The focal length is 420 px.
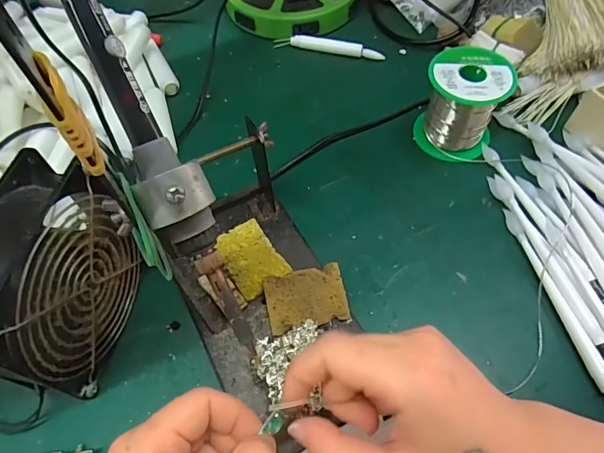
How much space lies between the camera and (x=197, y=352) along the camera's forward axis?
30.0 cm

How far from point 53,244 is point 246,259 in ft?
0.429

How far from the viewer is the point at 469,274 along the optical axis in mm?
324

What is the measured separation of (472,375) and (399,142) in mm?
242

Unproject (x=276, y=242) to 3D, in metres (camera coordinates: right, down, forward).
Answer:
(-0.020, 0.012, 0.331)

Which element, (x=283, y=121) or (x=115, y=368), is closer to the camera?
(x=115, y=368)

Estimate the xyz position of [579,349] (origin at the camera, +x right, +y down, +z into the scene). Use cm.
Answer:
(18.9, 8.3, 28.8)

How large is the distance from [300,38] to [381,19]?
100mm

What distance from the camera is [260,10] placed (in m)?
0.450

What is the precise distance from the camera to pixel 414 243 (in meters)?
0.339

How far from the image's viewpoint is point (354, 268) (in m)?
0.328

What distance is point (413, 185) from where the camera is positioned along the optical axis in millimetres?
368

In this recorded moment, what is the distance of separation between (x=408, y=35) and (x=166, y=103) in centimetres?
27.3

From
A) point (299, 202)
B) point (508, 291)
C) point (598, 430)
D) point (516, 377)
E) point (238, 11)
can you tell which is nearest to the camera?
point (598, 430)

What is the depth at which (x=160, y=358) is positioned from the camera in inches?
11.75

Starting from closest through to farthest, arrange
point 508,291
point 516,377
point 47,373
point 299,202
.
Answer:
1. point 47,373
2. point 516,377
3. point 508,291
4. point 299,202

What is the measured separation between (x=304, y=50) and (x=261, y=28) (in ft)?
0.173

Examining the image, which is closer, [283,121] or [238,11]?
[283,121]

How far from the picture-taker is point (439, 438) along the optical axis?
172mm

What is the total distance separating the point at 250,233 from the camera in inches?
12.94

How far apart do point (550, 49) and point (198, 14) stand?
1.222 feet

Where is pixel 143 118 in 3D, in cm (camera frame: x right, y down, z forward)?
(-6.7, -4.6, 18.0)

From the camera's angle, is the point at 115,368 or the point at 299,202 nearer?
the point at 115,368
